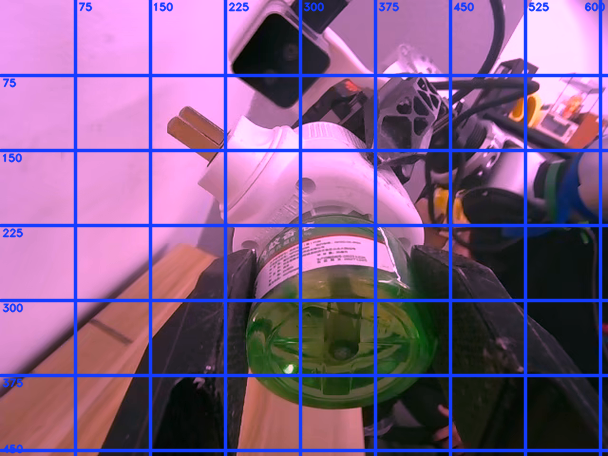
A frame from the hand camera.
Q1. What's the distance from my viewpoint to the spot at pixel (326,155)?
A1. roughly 10.8 cm

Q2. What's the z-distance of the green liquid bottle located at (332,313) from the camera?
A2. roughly 7.9 cm

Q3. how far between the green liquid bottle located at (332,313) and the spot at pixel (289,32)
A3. roughly 13.3 cm

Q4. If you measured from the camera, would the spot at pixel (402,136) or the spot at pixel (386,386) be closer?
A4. the spot at pixel (386,386)

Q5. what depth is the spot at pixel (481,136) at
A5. roughly 29.6 cm

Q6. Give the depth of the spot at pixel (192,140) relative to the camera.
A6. roughly 13.7 cm

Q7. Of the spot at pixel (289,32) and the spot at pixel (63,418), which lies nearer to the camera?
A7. the spot at pixel (289,32)

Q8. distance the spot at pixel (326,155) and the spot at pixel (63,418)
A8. roughly 28.4 cm

